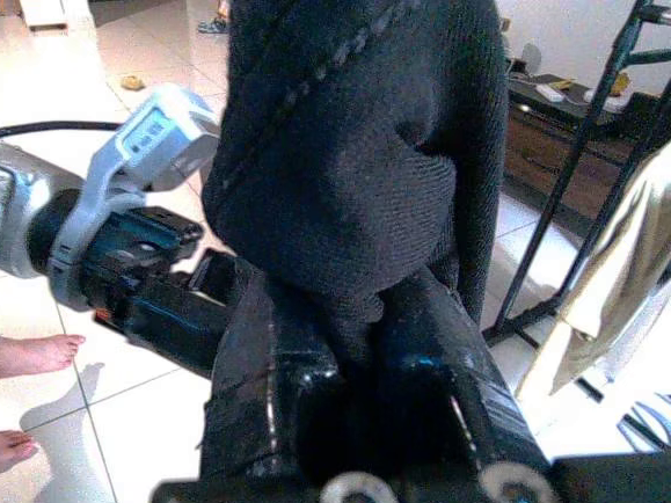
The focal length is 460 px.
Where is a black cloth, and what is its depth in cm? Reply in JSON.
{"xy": [355, 179], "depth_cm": 5.6}
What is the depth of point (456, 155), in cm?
6.7
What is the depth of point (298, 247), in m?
0.059
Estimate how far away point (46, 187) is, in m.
0.208
